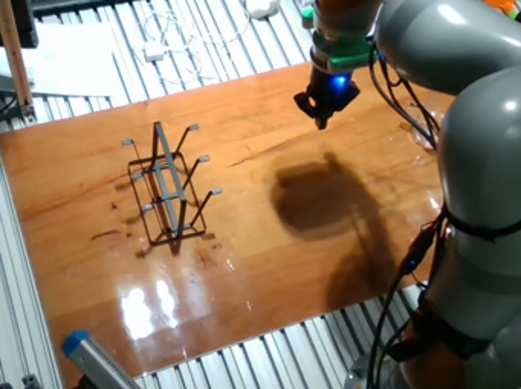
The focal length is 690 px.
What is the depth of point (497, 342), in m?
0.926
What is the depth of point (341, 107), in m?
1.307
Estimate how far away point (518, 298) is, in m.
0.883
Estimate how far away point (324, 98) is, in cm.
126.0
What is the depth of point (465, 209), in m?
0.828
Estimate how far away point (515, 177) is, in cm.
76.7
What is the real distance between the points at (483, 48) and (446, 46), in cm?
4.3
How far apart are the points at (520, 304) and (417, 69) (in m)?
0.330
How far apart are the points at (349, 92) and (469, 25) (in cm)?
44.1
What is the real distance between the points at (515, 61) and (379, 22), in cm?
18.8
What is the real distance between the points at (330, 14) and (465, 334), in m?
0.522
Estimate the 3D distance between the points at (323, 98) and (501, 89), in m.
0.515
